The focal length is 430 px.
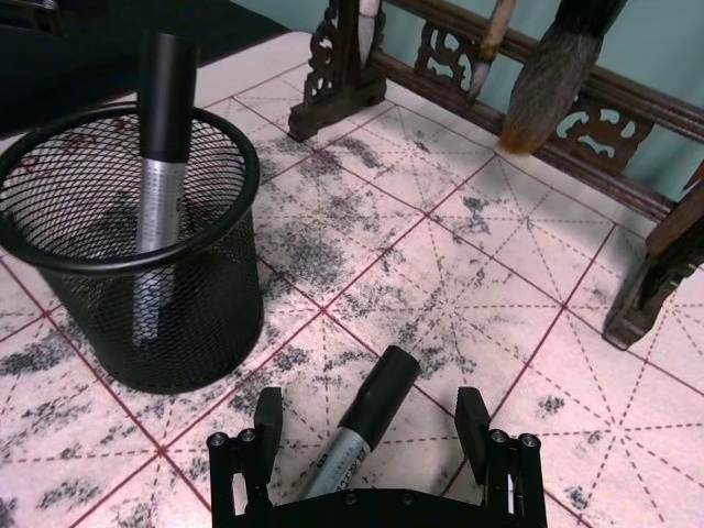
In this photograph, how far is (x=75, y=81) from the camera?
1.168ft

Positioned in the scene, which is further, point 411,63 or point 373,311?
point 411,63

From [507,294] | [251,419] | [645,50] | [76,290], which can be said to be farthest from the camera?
[645,50]

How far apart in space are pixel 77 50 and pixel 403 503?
46.1cm

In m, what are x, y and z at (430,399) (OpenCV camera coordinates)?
(0.040, 0.066, 0.211)

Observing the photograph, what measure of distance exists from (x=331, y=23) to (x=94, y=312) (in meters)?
0.239

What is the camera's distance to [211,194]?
21.1 centimetres

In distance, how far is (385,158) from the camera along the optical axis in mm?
328

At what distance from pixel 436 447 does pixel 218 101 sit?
30.8cm

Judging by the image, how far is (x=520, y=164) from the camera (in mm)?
340

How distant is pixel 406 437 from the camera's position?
0.198m

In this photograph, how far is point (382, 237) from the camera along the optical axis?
0.276 metres

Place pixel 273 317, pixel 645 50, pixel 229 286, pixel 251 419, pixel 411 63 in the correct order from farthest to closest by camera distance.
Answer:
pixel 411 63 > pixel 645 50 > pixel 273 317 > pixel 251 419 > pixel 229 286

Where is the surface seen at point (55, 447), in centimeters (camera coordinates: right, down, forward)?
(-12.3, 7.7, 18.0)

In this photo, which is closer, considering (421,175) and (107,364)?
(107,364)

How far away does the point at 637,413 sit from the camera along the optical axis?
216 mm

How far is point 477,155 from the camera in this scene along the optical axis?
1.119 feet

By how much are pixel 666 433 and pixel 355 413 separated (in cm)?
15.5

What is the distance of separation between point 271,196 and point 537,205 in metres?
0.189

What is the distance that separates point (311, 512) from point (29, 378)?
16.8 cm

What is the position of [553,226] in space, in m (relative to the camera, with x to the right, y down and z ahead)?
(0.142, -0.026, 0.298)

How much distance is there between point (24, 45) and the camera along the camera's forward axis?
383mm

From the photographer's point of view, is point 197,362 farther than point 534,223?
No
